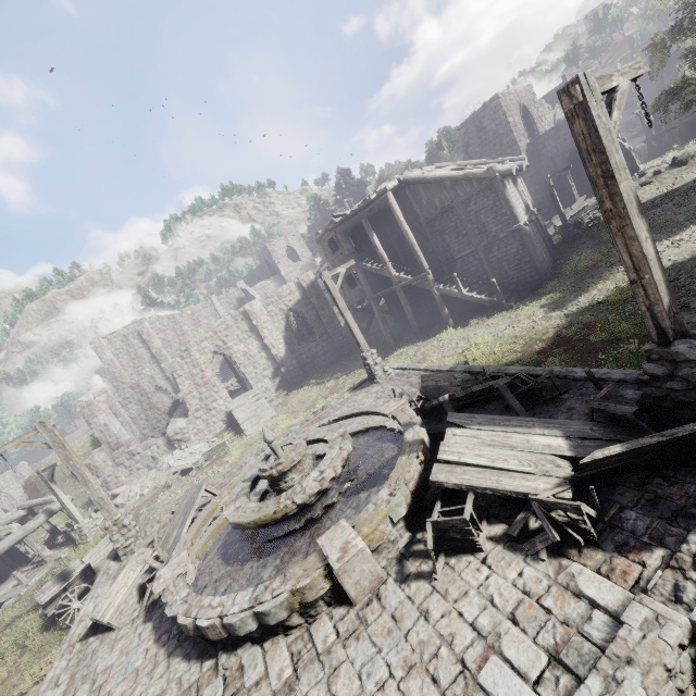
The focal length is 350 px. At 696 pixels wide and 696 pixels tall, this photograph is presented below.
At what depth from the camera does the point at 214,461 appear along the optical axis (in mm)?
21156

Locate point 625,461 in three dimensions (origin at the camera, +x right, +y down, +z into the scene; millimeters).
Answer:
(3602, 1473, 4512)

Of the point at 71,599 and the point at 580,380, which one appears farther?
the point at 71,599

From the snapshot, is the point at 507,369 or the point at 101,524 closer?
the point at 507,369

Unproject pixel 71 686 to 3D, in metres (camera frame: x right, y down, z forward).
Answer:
(-5.13, 6.28, 6.45)

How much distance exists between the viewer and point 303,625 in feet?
16.5

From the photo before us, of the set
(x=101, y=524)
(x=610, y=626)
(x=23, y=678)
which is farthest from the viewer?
(x=101, y=524)

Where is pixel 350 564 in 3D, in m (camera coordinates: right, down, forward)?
(0.04, 3.06, 4.91)

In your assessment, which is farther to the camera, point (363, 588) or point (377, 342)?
point (377, 342)

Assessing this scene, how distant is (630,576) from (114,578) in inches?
471

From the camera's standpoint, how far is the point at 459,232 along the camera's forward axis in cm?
2114

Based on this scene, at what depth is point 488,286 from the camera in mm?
21297

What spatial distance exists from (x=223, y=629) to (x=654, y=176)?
113 feet

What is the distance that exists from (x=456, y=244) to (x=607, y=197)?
1808cm

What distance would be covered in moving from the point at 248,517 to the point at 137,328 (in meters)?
42.4

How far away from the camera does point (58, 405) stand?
253ft

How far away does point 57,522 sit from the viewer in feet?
81.4

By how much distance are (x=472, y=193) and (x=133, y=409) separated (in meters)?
33.7

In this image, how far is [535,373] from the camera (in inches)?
319

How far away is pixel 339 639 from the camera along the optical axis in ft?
15.1

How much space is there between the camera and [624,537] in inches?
156

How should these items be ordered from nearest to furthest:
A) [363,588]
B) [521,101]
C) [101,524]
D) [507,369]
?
[363,588], [507,369], [101,524], [521,101]

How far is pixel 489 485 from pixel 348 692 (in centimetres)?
297
